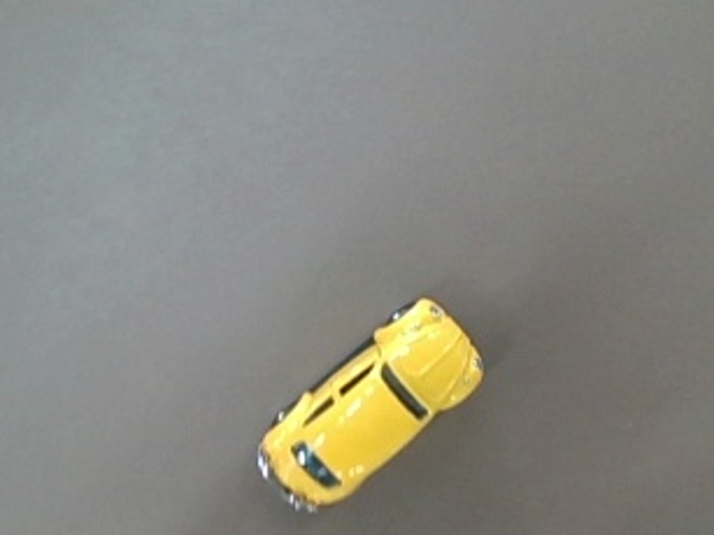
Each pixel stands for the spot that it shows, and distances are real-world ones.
What's the distance between point column 352, row 426 and point column 26, row 12?
=> 8.8 inches
what is distance of point column 391, row 45 to the camera
=> It's roughly 16.0 inches from the lens.
If I'm looking through this camera, how far away is point column 352, row 426?
=> Depth: 15.1 inches.
i need the depth for point column 222, row 59
=> I'd say 15.8 inches.
